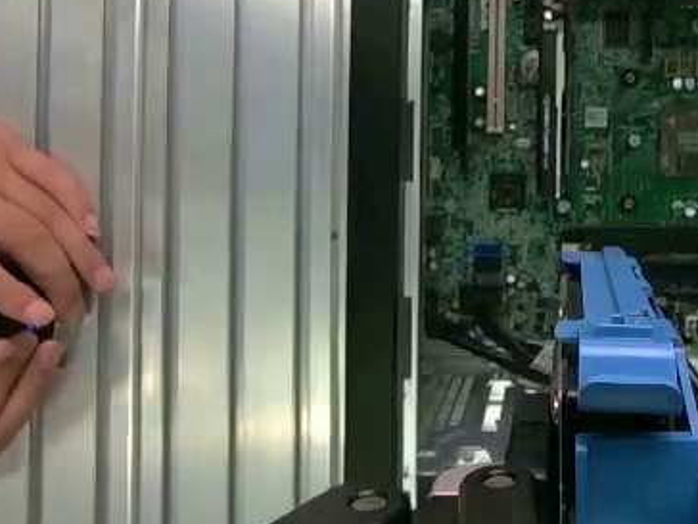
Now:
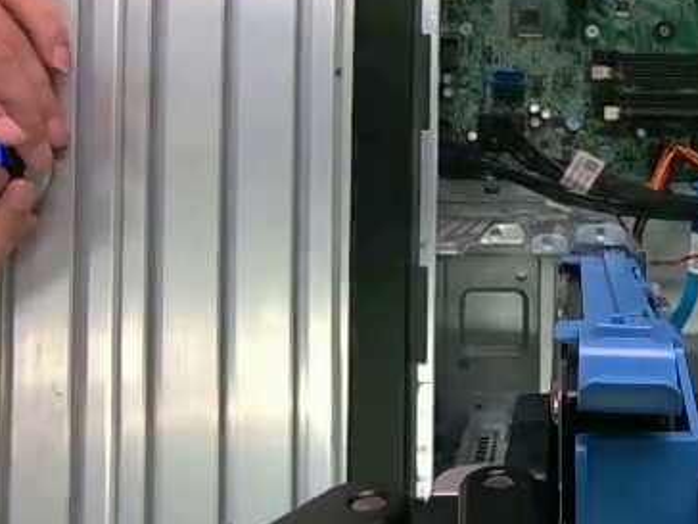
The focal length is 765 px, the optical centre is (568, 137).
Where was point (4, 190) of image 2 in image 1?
[34, 353]
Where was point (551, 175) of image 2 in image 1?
[522, 358]
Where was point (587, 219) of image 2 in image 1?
hidden
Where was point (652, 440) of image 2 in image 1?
on the gripper
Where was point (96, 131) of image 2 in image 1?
[117, 290]
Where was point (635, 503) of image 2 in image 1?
moved
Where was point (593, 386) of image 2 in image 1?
on the gripper
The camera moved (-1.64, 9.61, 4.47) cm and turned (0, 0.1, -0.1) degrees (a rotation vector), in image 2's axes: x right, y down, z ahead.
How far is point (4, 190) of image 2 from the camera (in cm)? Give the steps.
Same point in image 1: (34, 353)
Lens distortion: too large to triangulate
Estimated depth ≈ 38.1 cm
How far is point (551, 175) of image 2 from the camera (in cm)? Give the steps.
Same point in image 1: (522, 358)
Lens distortion: small
With the camera's turn undone = (522, 358) rotated by (0, -0.1, 0.1) degrees = (520, 358)
Parallax in y = 358 - 175 = 183 px
Pixels from centre = 358 - 137 = 221 px
Depth = (focal length * move down - pixels from centre * move ahead) / parallax = (765 * 9.61 - 221 * 4.47) / 183 = (7351.65 - 987.87) / 183 = 6363.78 / 183 = 34.8 cm
